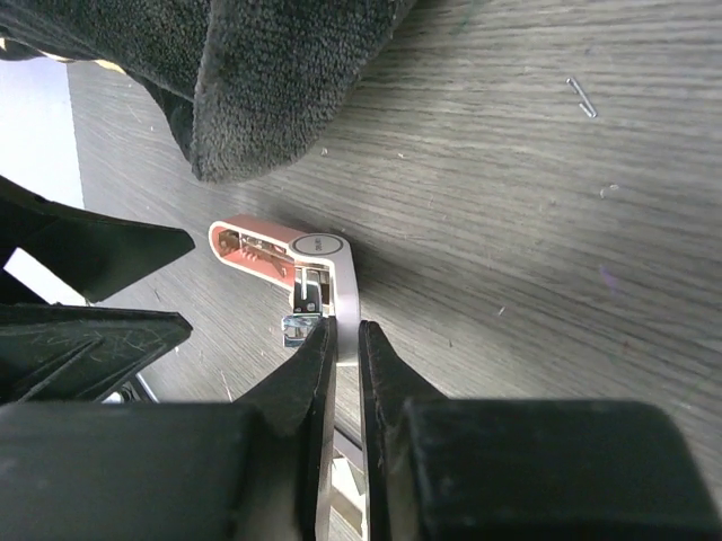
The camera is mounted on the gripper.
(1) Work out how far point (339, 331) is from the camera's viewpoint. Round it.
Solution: 14 cm
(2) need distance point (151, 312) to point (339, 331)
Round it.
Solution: 10 cm
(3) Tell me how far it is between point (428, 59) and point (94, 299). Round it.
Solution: 24 cm
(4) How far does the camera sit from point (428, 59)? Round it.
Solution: 15 cm
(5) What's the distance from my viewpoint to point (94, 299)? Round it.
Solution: 27 cm
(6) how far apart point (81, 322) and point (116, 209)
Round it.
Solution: 34 cm
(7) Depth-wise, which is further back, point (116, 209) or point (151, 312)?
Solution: point (116, 209)
